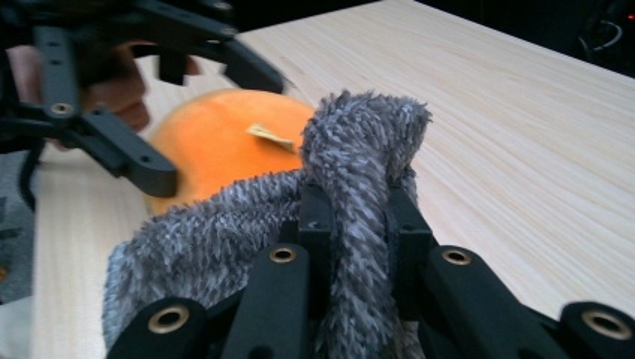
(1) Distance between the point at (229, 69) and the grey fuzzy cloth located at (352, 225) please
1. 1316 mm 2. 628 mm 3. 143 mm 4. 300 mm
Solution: 3. 143 mm
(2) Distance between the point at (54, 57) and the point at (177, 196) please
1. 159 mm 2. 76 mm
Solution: 2. 76 mm
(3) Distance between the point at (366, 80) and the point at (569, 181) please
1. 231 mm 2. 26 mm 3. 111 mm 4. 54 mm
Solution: 1. 231 mm
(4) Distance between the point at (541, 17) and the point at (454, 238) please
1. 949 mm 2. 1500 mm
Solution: 2. 1500 mm
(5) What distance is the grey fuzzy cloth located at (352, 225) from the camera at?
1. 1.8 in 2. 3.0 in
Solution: 2. 3.0 in
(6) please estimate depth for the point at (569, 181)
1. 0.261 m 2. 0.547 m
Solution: 1. 0.261 m
